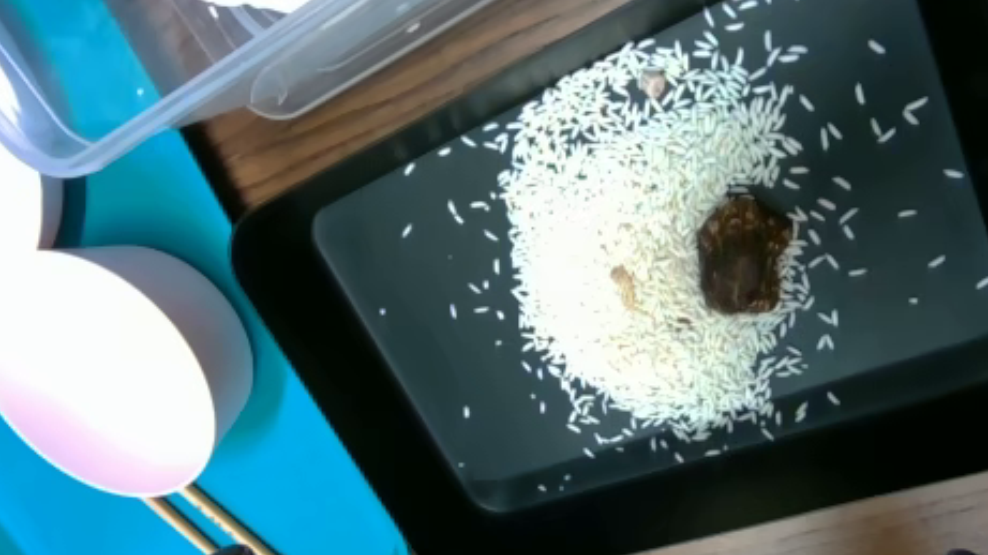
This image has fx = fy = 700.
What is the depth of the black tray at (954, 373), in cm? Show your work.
Physical span ≈ 19.9 cm
Edge pixels: (586, 28), (718, 529)
Apparent span = sqrt((718 - 586)^2 + (529 - 28)^2) = 518 px
Distance = focal length * physical span / apparent span = 700 * 19.9 / 518 = 26.9 cm
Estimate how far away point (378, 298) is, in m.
0.306
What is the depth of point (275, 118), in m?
0.285
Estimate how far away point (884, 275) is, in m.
0.256
